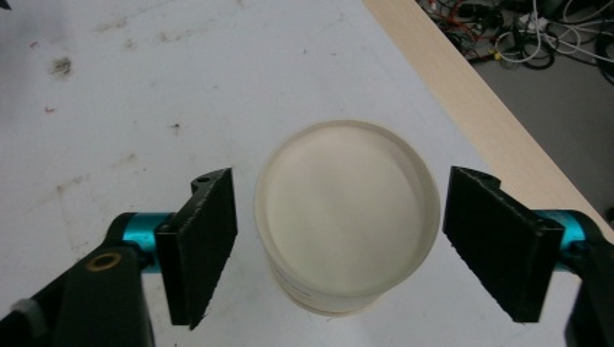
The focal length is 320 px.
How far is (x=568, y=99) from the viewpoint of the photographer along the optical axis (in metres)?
1.09

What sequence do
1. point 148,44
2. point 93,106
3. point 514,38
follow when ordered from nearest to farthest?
point 93,106, point 148,44, point 514,38

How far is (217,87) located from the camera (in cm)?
32.8

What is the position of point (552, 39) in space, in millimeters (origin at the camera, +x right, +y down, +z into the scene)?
(922, -501, 1171)

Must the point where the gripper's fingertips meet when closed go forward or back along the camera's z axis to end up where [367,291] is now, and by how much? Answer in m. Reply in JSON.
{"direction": "back", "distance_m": 0.021}

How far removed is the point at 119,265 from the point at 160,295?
224 millimetres

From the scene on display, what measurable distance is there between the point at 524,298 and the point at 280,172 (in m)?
0.07

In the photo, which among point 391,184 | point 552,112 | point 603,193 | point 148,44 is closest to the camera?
point 391,184

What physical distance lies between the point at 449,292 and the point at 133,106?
1.125 ft

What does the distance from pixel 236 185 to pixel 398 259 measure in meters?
0.21

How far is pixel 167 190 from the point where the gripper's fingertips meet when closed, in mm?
222

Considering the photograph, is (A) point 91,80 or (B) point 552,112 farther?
(B) point 552,112

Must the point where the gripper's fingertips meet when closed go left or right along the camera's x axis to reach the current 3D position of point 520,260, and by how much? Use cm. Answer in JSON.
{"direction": "right", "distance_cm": 4.0}

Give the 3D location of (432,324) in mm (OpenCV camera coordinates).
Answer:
(98, 118, 243)

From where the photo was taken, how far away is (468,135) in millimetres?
318

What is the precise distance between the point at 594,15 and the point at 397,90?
1409mm

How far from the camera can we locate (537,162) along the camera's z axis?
1.017 feet

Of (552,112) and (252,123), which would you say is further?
(552,112)

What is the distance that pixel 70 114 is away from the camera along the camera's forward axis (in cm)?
31.9

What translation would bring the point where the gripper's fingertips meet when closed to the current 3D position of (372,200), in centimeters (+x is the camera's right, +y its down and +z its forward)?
(1.2, 0.2, -1.3)

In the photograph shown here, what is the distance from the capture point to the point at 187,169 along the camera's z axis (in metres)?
0.29

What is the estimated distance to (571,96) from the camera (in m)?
1.09

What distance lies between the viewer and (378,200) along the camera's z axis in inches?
3.91

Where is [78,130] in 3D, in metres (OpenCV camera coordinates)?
(-0.228, -0.042, 0.312)

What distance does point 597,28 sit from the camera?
1.17m

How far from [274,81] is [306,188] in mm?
251

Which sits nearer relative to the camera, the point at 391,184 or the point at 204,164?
the point at 391,184
